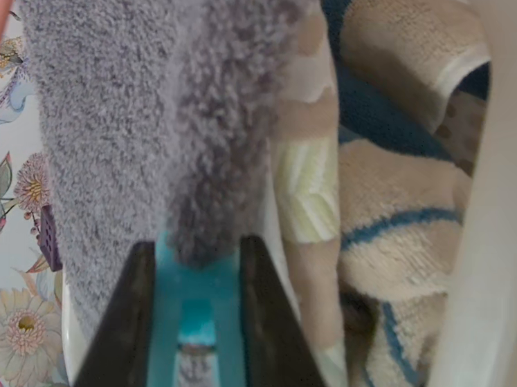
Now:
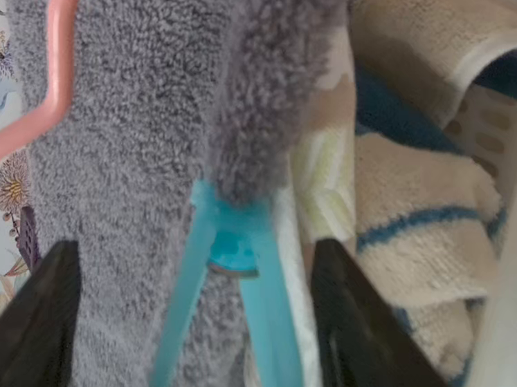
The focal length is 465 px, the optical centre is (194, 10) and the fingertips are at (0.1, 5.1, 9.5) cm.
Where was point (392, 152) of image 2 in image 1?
[376, 158]
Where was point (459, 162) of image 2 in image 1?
[441, 167]
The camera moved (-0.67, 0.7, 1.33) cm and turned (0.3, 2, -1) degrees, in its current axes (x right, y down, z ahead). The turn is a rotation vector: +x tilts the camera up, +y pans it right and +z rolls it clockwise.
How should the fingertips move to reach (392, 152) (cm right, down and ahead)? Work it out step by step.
In image 1: (376, 158)
Lens distortion: small
With the camera's turn undone = (376, 158) rotated by (-0.3, -2, 1) degrees = (355, 162)
Shift in x = 355 − 392 = -37 px
Pixels from centre = 355 − 194 = 161 px
Depth = (focal length × move right − pixels from centre × move ahead) ÷ shift = (465 × (-0.67) − 161 × 1.33) ÷ (-37) = (-311.55 − 214.13) ÷ (-37) = -525.68 ÷ (-37) = 14.2 cm
Right of the camera ≈ 6.1 cm
Down from the camera ≈ 4.1 cm
From the fingertips = (right, down, depth) − fingertips = (6.1, 4.1, 14.2) − (0.1, 5.1, 9.5) = (6.0, -1.0, 4.7) cm
Between the fingers? no
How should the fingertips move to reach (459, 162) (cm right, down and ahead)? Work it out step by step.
In image 1: (441, 167)
Lens distortion: small
With the camera's turn undone = (441, 167) rotated by (-0.3, -2, 1) degrees = (418, 171)
Shift in x = 418 − 459 = -41 px
Pixels from centre = 418 − 194 = 224 px
Depth = (focal length × move right − pixels from centre × move ahead) ÷ shift = (465 × (-0.67) − 224 × 1.33) ÷ (-41) = (-311.55 − 297.92) ÷ (-41) = -609.47 ÷ (-41) = 14.9 cm
Right of the camera ≈ 8.5 cm
Down from the camera ≈ 4.6 cm
From the fingertips = (right, down, depth) − fingertips = (8.5, 4.6, 14.9) − (0.1, 5.1, 9.5) = (8.4, -0.5, 5.4) cm
Between the fingers? no
